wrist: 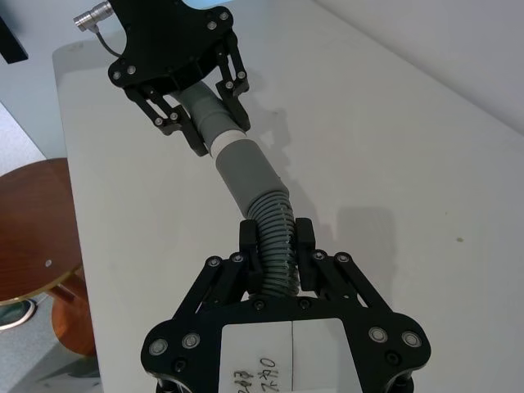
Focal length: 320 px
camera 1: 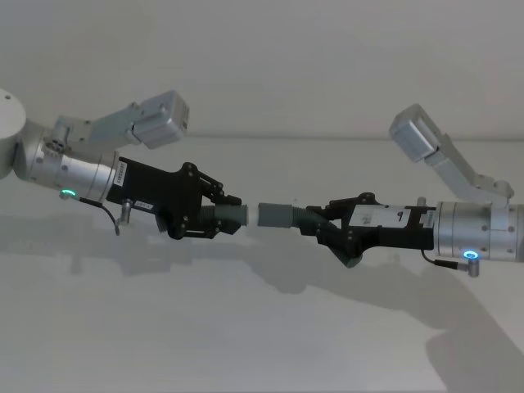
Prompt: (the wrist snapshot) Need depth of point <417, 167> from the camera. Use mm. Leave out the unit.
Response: 322

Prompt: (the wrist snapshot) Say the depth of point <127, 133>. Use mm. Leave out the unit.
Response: 432

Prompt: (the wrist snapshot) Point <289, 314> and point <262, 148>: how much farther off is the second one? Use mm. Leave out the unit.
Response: 256

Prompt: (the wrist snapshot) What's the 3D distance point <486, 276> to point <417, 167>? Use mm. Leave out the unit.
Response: 118

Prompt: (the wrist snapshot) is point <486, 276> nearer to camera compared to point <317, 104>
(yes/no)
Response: yes

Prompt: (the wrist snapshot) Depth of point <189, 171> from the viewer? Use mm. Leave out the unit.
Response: 372

